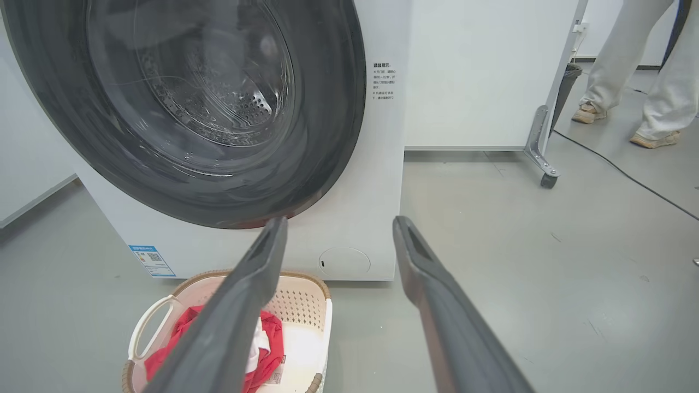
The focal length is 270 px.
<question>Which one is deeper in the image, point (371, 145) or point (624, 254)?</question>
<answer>point (624, 254)</answer>
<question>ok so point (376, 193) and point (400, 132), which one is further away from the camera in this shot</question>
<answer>point (376, 193)</answer>
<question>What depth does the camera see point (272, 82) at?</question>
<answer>40.7 centimeters</answer>
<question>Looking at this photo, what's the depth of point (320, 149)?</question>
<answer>40.2 centimeters</answer>
